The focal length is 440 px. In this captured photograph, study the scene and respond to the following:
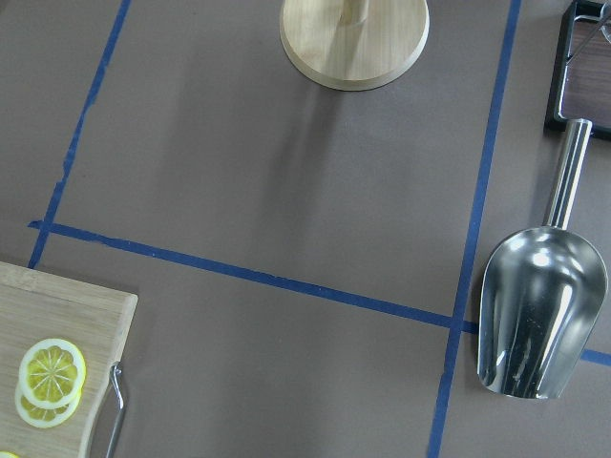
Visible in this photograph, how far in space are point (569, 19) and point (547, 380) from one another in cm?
34.3

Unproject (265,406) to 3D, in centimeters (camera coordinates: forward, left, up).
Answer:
(39.2, 3.6, -15.9)

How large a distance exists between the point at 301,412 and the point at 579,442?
0.239 metres

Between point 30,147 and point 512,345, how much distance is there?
0.494 m

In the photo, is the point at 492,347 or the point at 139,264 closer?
the point at 492,347

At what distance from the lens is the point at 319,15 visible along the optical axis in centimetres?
44.7

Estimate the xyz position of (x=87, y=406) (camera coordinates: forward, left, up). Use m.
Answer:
(0.384, 0.191, -0.157)

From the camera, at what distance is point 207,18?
1.530ft

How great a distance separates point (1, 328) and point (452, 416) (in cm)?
41.2

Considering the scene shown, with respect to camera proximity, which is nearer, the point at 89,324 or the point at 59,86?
the point at 89,324

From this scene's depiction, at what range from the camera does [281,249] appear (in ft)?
1.368

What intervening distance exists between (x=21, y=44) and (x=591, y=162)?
59.4cm

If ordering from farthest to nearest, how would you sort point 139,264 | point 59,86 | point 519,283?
point 59,86 → point 139,264 → point 519,283

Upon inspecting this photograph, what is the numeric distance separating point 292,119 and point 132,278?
0.716ft

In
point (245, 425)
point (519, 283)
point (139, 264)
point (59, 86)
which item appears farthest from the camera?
point (59, 86)

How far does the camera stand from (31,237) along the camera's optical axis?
431 mm

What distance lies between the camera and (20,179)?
1.451 feet

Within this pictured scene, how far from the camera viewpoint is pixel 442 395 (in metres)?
0.386

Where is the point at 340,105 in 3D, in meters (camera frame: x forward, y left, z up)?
(0.441, -0.034, 0.122)

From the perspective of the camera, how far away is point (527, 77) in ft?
1.433

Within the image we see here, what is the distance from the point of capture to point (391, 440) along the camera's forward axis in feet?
1.253

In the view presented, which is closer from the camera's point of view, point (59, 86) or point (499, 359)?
point (499, 359)

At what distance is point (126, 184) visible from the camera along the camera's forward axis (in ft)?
1.431
